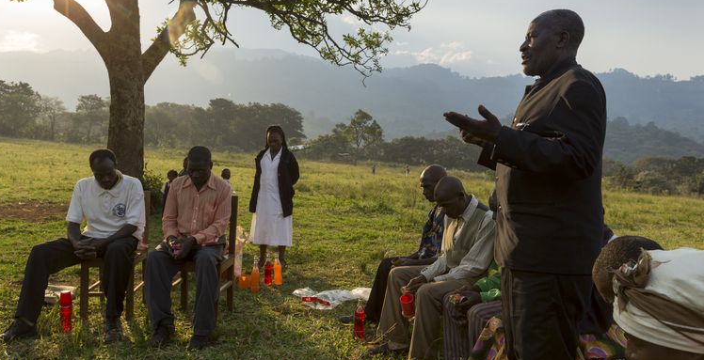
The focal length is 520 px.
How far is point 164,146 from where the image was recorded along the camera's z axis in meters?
53.1

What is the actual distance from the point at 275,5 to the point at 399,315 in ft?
22.3

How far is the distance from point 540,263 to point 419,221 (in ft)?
31.4

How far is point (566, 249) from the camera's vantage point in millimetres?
2244

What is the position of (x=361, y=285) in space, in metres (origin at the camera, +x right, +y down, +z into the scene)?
(0.12, 1.32, 6.49)

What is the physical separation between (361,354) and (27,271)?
116 inches

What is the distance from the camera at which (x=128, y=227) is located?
192 inches

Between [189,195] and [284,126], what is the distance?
66.1 metres

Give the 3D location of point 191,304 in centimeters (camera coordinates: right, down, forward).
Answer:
(-167, 129, 539)

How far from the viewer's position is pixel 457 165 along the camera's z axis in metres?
60.4

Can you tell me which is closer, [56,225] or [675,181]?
[56,225]

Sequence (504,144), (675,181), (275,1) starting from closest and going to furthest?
1. (504,144)
2. (275,1)
3. (675,181)

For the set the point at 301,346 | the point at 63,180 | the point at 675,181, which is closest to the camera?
the point at 301,346

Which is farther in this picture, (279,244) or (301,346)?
(279,244)

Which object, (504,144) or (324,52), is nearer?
(504,144)

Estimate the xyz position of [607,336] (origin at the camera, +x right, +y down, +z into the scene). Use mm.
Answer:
(1507, 922, 3077)

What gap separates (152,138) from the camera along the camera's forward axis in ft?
204

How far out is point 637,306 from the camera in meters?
1.48

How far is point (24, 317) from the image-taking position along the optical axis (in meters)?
4.30

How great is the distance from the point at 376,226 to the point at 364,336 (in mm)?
6466

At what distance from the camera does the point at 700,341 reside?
1.38m

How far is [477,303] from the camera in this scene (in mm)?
3680

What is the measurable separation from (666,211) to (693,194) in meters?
17.9
